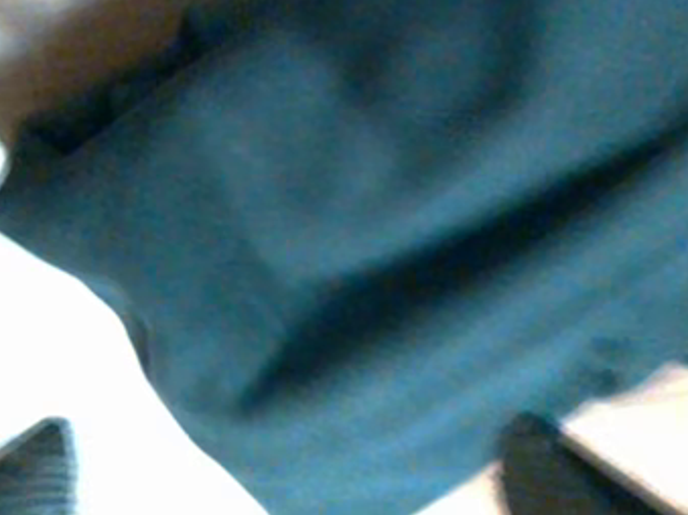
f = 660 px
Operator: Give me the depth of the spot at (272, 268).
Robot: That's 144 millimeters.
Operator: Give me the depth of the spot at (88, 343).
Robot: That's 182 millimeters.
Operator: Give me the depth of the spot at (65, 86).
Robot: That's 146 millimeters.
